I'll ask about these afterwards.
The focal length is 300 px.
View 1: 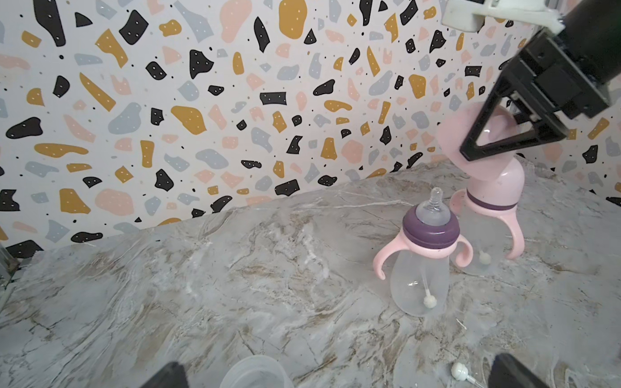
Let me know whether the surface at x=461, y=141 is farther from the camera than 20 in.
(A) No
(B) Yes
A

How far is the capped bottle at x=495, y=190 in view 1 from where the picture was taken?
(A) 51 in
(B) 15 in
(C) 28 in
B

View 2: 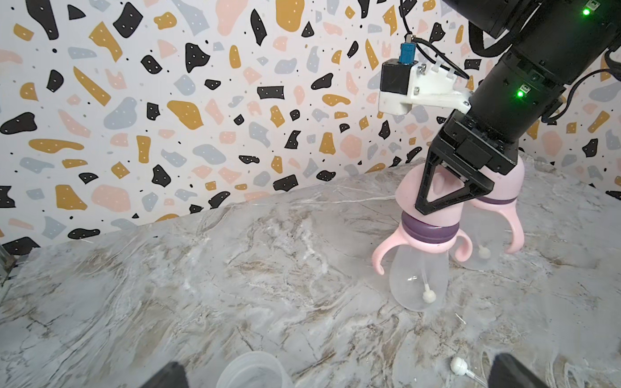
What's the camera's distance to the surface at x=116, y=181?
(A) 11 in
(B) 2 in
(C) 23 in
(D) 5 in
C

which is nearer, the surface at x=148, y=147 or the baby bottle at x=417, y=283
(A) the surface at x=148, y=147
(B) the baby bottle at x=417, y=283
B

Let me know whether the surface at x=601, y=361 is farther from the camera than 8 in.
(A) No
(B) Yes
B

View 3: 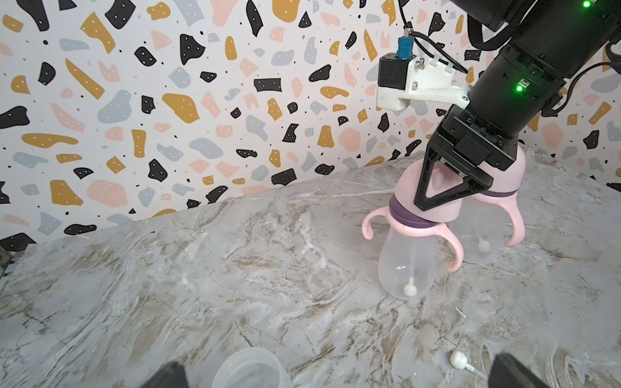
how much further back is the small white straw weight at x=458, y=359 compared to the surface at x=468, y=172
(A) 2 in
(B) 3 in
B

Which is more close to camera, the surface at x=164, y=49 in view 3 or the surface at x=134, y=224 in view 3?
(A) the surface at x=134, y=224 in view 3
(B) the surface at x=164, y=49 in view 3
B

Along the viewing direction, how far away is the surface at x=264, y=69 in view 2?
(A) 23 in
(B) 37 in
A

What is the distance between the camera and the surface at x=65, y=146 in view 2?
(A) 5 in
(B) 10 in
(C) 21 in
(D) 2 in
C

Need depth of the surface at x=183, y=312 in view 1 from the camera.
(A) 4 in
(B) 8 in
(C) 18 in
C

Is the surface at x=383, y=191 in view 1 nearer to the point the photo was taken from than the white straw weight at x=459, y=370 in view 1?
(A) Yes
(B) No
B

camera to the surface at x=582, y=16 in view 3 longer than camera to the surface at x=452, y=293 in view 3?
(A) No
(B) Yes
A

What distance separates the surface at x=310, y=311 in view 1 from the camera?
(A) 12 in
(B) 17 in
B

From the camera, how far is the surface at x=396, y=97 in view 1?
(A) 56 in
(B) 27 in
B

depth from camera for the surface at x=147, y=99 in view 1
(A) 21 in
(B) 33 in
A

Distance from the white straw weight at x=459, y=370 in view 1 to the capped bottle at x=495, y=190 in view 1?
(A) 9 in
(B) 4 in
A

